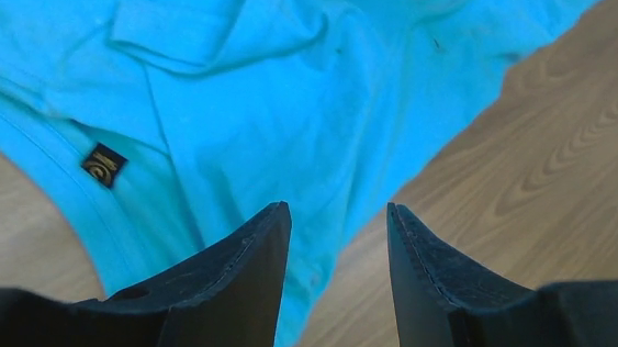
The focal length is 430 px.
(1) Is the small dark neck label more than 18 cm distant from the gripper fingertips along a straight line? True or false?
Solution: false
(2) Right or left: which way would the cloth at 173,35 need to move to be horizontally centred in the frame?
Solution: right
(3) If the robot picked up the cloth at 173,35, which way would it have to carry it in the image to reach the small dark neck label, down or up?
Solution: down
